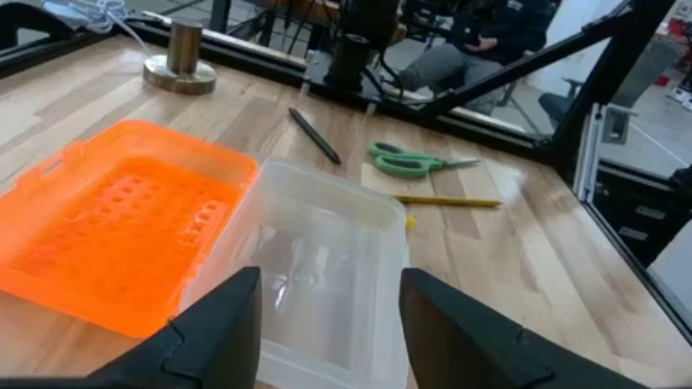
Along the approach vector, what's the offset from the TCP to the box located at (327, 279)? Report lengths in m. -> About 0.224 m.
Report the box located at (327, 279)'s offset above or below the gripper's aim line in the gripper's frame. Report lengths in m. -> Down 0.117 m.
